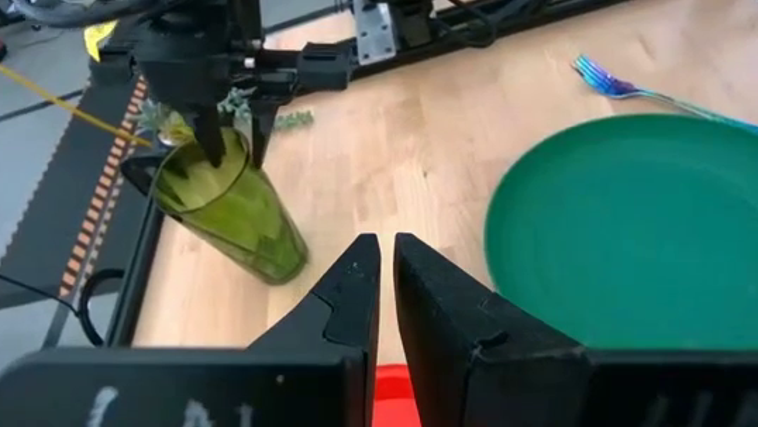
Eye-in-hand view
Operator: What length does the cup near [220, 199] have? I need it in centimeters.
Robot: 17 cm
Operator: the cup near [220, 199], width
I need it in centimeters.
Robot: 7 cm
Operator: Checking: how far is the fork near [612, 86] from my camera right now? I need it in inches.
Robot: 19 in
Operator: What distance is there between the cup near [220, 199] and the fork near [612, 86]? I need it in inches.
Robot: 16 in
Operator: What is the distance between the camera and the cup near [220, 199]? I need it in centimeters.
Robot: 35 cm
